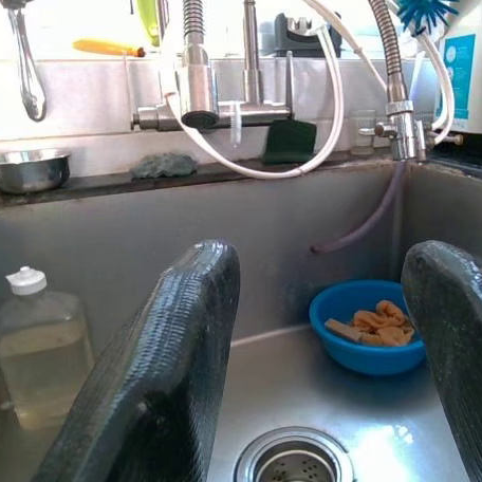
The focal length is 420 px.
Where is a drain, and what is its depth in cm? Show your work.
Position in the image: (289, 455)
Endpoints: (242, 454), (346, 454)
Span in the image = 346 − 242 = 104 px
Actual span ≈ 9.9 cm
Distance from the camera = focal length × actual span ÷ span in the image = 420 × 9.9 ÷ 104 = 40.0 cm
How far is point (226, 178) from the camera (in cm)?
48.2
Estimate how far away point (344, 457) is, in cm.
39.6
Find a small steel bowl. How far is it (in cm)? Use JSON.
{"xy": [17, 172], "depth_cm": 39.6}
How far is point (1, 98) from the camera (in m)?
0.432
